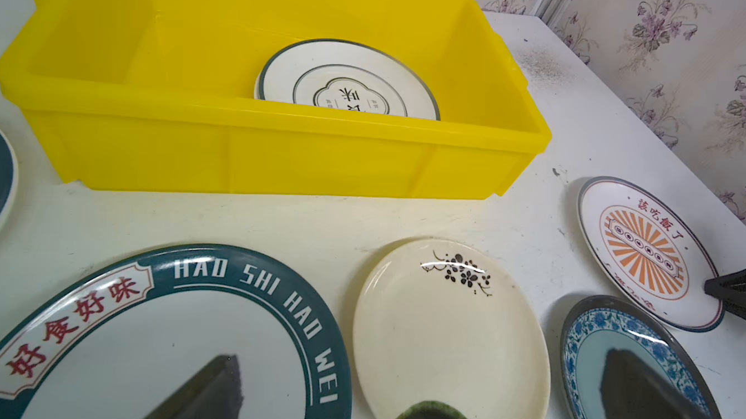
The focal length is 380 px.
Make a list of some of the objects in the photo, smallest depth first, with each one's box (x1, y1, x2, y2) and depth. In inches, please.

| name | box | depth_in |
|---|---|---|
| black-rimmed white plate | [256, 39, 440, 120] | 15.7 |
| black-rimmed white plate | [578, 177, 723, 331] | 17.4 |

